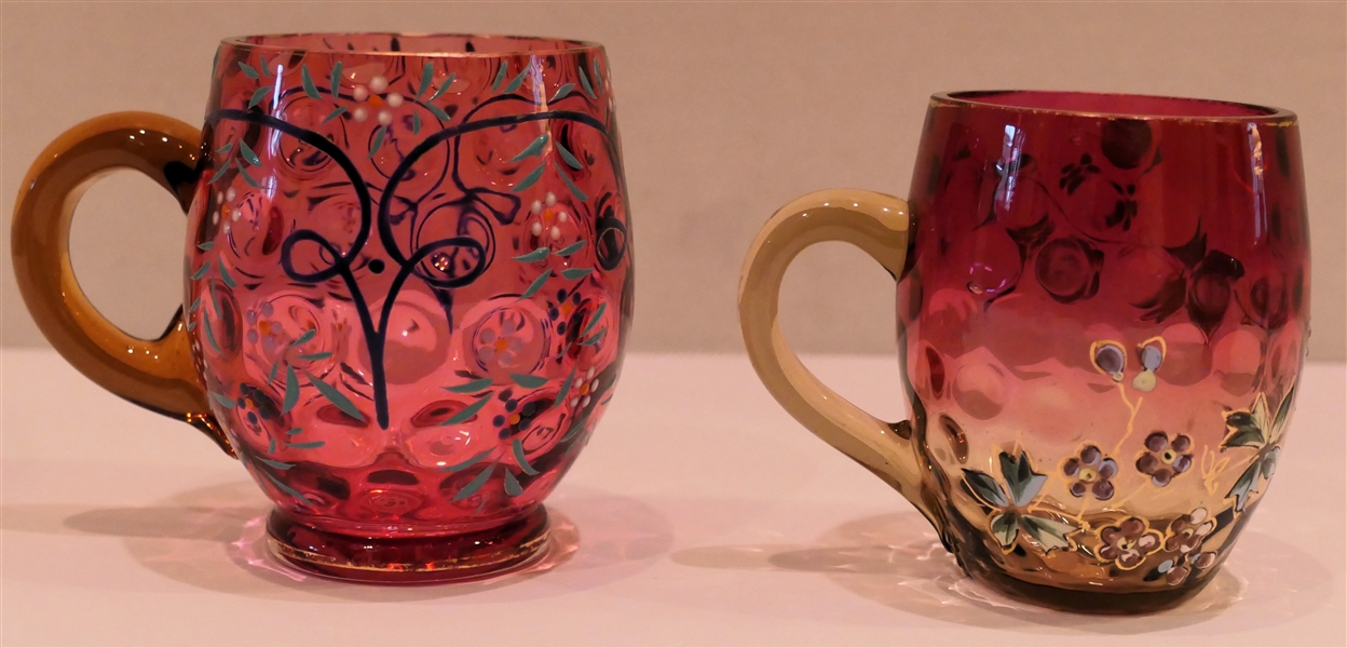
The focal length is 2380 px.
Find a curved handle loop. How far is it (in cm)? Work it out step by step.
Location: (60, 287)
Opposite edges: (82, 123), (136, 403)
Apparent size = sqrt((136 - 82)^2 + (403 - 123)^2) = 285 px
Physical size ≈ 5.1 cm
Depth = focal length * physical size / apparent size = 2380 * 5.1 / 285 = 42.6 cm
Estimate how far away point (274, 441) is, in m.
0.40
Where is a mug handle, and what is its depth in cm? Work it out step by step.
Location: (783, 364)
Opposite edges: (802, 197), (941, 537)
Apparent size = sqrt((941 - 802)^2 + (537 - 197)^2) = 367 px
Physical size ≈ 6.4 cm
Depth = focal length * physical size / apparent size = 2380 * 6.4 / 367 = 41.5 cm
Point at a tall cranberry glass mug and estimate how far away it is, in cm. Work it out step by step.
Location: (375, 287)
Opposite edges: (63, 136), (607, 401)
Apparent size = sqrt((607 - 63)^2 + (401 - 136)^2) = 605 px
Physical size ≈ 10.1 cm
Depth = focal length * physical size / apparent size = 2380 * 10.1 / 605 = 39.7 cm
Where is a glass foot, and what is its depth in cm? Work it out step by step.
Location: (410, 553)
Opposite edges: (272, 553), (544, 550)
Apparent size = sqrt((544 - 272)^2 + (553 - 550)^2) = 272 px
Physical size ≈ 4.8 cm
Depth = focal length * physical size / apparent size = 2380 * 4.8 / 272 = 42.0 cm
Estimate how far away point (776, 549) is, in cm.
44.0
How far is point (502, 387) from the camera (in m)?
0.40
